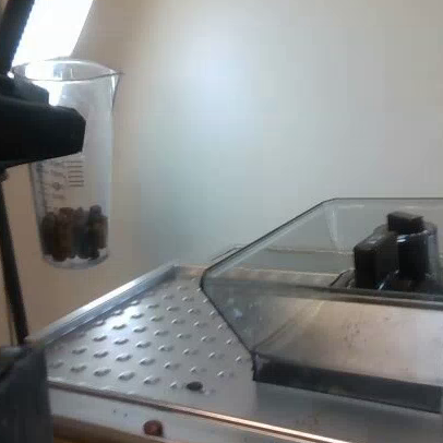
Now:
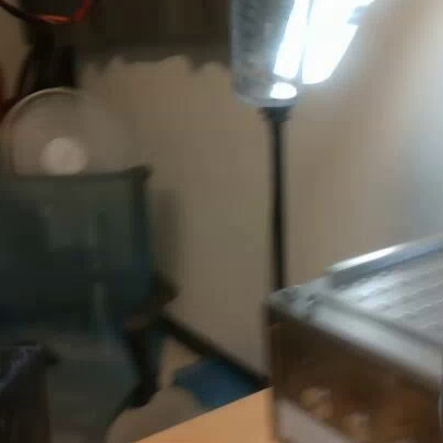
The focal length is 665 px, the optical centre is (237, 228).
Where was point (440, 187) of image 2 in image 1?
[169, 224]
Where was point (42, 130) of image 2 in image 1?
out of view
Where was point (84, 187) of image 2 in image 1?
out of view
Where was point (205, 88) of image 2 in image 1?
out of view
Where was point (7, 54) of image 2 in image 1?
out of view
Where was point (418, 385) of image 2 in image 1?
[115, 437]
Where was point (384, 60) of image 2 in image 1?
hidden
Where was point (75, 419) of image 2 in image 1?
out of view
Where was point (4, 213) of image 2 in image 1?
out of view
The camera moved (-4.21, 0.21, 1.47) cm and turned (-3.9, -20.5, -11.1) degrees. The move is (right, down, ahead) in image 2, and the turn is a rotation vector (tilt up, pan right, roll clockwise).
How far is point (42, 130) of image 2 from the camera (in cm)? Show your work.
In image 1: out of view, so can't triangulate
Estimated depth ~ 182.2 cm
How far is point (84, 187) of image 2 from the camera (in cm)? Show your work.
In image 1: out of view, so can't triangulate
Estimated depth ~ 156.9 cm
